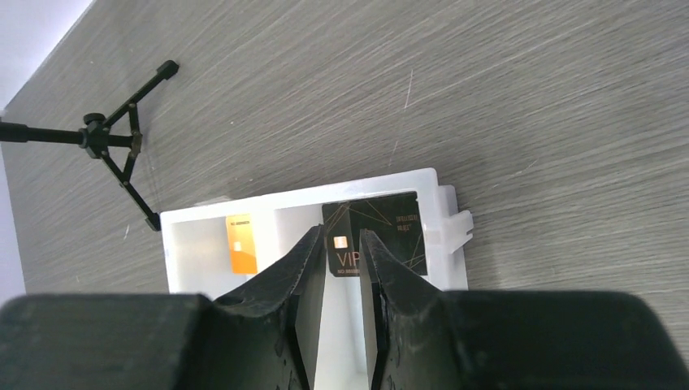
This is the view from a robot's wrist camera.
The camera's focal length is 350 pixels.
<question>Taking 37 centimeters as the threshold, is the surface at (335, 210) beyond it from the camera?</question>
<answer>no</answer>
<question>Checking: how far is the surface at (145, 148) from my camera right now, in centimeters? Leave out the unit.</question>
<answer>44.6</answer>
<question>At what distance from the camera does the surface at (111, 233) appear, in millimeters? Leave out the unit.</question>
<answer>505</answer>
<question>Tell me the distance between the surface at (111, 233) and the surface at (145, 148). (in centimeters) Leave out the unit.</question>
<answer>15.4</answer>
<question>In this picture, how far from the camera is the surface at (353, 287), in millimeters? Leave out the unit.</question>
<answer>291</answer>
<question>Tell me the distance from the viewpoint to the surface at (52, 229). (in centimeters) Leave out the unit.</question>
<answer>61.4</answer>
